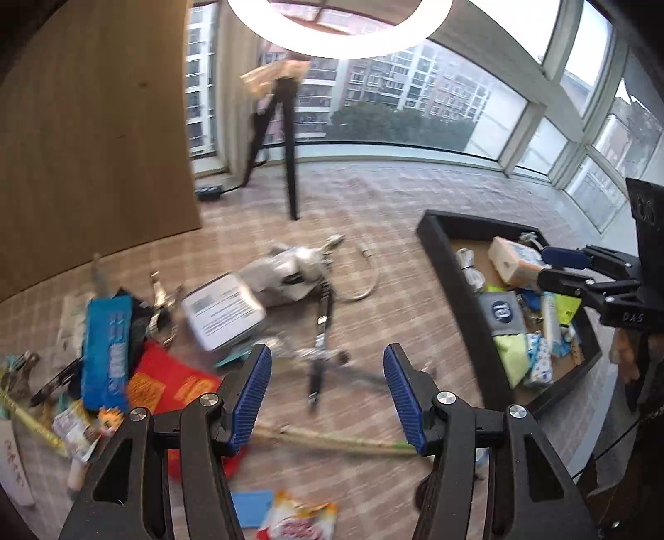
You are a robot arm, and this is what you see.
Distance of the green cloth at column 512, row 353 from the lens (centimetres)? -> The camera is 25 cm from the green cloth at column 512, row 353.
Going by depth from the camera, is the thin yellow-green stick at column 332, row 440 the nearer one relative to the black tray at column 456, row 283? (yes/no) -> yes
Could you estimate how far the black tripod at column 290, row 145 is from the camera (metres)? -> 0.29 m.
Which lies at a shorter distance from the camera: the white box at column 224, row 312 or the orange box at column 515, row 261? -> The white box is nearer.
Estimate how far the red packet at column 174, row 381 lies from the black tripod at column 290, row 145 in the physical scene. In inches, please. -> approx 11 in
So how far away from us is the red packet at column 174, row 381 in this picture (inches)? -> Somewhere near 7 in.
